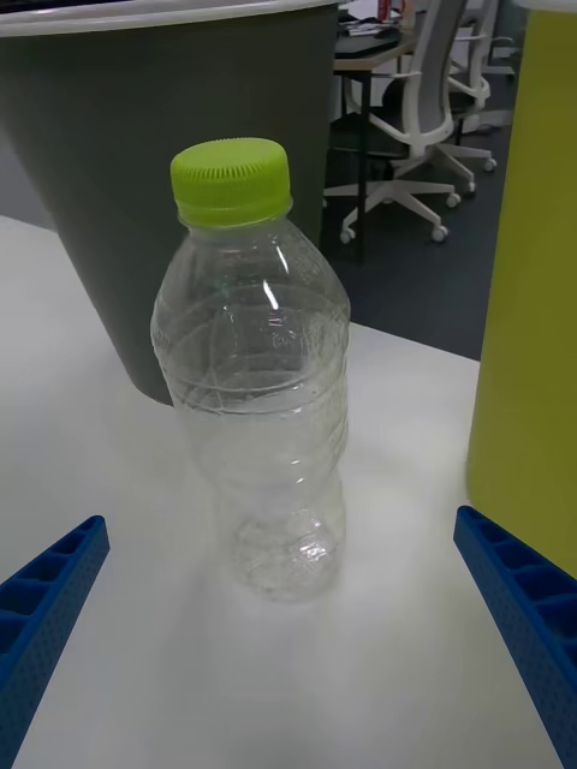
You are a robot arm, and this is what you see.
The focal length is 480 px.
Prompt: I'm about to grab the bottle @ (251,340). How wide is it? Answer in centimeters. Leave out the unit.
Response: 5.9

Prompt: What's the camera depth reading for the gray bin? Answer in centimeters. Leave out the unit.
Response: 20.8

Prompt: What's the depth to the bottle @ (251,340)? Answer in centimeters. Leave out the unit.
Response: 13.4

